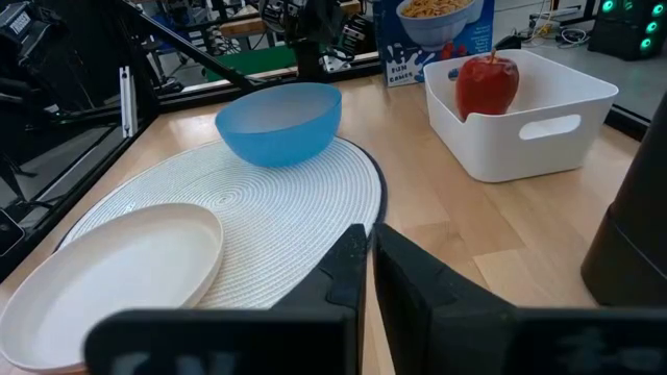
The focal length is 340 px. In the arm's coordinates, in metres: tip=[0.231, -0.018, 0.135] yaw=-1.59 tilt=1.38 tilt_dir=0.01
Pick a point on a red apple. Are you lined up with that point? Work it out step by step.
Red apple: at (487, 81)
Spot straight below the gripper: below the picture
Gap right in the picture ~ 0.171 m
Gap up in the picture ~ 0.331 m
Picture right, in the arm's axes = (cos(yaw), sin(yaw)) = (cos(-1.59), sin(-1.59)) = (-0.019, -1.000)
Picture up, in the arm's axes = (-sin(yaw), cos(yaw)) = (1.000, -0.019)
Move = gap right * picture right + gap up * picture up = 0.171 * (-0.019, -1.000) + 0.331 * (1.000, -0.019) = (0.328, -0.177) m
Target = tip + move = (0.231, -0.018) + (0.328, -0.177) = (0.559, -0.195) m
Length of the move = sqrt(0.328**2 + (-0.177)**2) = 0.373 m
Lined up (within 0.02 m)? 0.373 >= 0.02, so no
